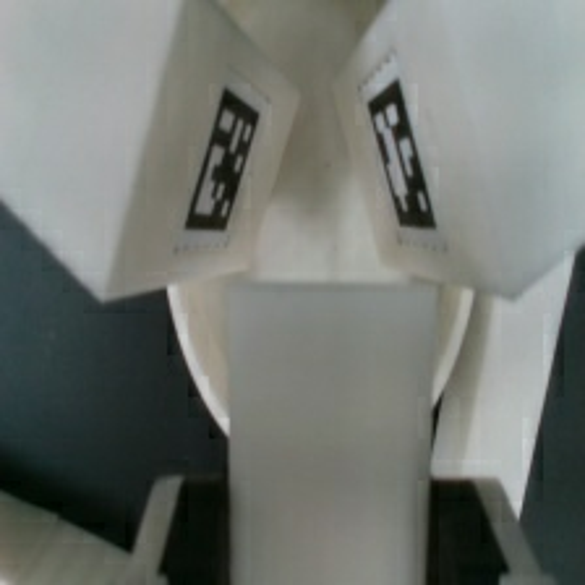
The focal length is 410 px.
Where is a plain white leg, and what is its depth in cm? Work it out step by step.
Position in the image: (327, 366)
Endpoints: (231, 433), (429, 433)
Apparent size = 429 - 231 = 198 px
Actual size ≈ 3.6 cm
Distance from the camera = focal length × actual size / apparent size = 410 × 3.6 / 198 = 7.5 cm
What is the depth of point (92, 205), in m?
0.07
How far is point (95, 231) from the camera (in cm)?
7.3
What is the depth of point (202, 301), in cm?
14.7
